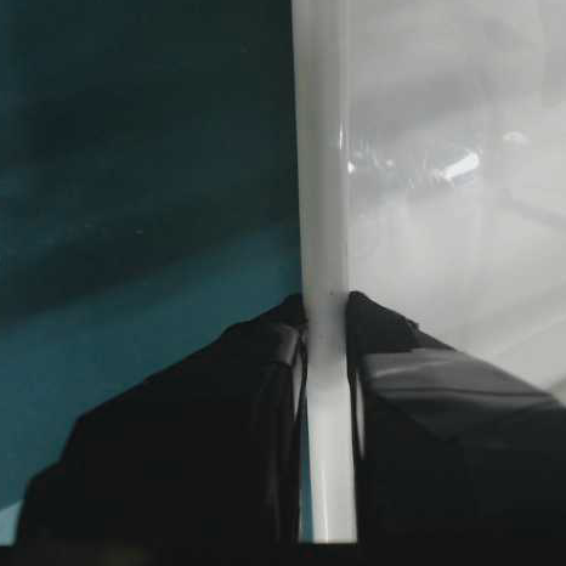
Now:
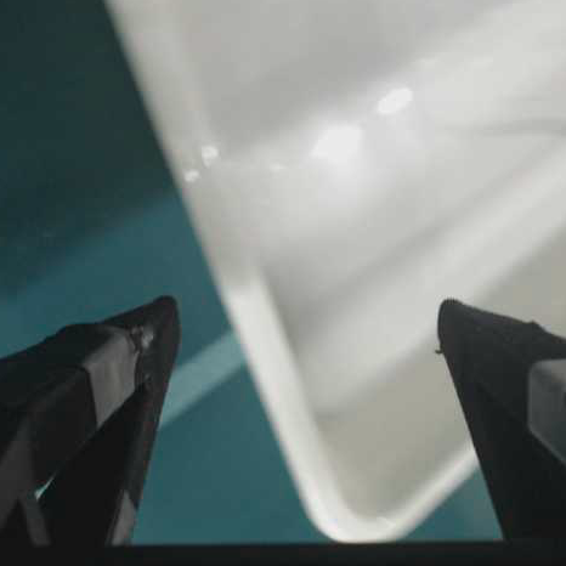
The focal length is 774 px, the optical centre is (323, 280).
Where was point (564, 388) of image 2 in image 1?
on the gripper
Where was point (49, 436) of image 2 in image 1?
on the gripper
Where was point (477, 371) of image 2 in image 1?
on the gripper
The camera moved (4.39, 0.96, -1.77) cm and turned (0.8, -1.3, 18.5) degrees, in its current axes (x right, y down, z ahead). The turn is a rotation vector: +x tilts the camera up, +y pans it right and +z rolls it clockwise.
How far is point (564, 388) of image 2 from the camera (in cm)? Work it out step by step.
In image 1: it moves with the camera, so can't triangulate
Estimated depth ≈ 10.0 cm
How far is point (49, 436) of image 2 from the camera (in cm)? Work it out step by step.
In image 1: it moves with the camera, so can't triangulate
Estimated depth ≈ 9.3 cm
